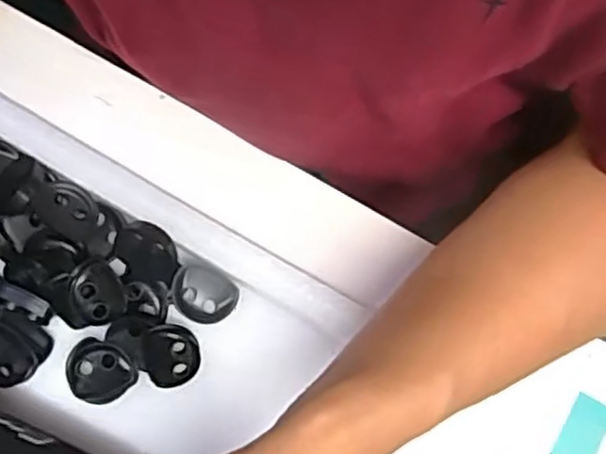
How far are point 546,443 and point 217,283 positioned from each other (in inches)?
8.14

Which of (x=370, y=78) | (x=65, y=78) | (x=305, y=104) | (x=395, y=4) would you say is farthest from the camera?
(x=65, y=78)

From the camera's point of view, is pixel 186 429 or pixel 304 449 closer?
pixel 304 449

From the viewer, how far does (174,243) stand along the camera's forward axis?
1.242ft

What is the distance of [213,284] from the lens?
0.392m

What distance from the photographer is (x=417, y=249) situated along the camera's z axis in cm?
41.7

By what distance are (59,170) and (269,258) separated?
0.403 feet

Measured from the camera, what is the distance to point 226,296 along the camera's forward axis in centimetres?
39.4

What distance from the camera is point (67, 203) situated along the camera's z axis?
15.44 inches

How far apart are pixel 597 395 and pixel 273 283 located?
0.654 ft

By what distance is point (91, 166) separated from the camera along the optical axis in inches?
15.18

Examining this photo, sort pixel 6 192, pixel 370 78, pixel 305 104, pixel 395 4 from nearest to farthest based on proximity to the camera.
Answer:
pixel 395 4 → pixel 370 78 → pixel 305 104 → pixel 6 192

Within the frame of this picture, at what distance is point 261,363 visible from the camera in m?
0.395

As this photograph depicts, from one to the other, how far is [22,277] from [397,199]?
0.822ft

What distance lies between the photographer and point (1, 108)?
15.42 inches

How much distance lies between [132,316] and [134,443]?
0.227ft

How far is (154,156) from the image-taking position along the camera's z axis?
43.6 cm

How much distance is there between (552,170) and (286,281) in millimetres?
147

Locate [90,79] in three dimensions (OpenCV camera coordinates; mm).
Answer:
(-131, -91, 438)

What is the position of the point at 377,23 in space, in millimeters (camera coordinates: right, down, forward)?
(29, -79, 274)

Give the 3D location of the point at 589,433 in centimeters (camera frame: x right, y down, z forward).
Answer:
(16.3, 11.8, 40.3)

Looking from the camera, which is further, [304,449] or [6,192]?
[6,192]

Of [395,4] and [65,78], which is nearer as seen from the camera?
[395,4]
